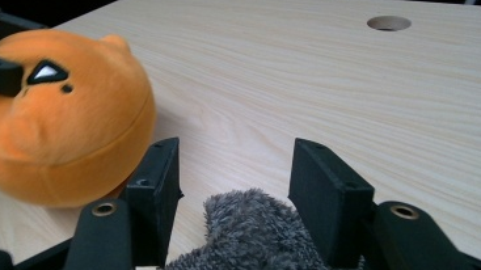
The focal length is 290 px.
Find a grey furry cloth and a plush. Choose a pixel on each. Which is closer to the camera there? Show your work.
Grey furry cloth: pixel (257, 260), depth ≈ 12.7 cm
Plush: pixel (57, 140), depth ≈ 15.7 cm
Compare the depths: 12.7 < 15.7
Closer to the camera: grey furry cloth
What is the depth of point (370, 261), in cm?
6.6
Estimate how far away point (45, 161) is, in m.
0.156
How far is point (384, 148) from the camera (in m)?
0.215
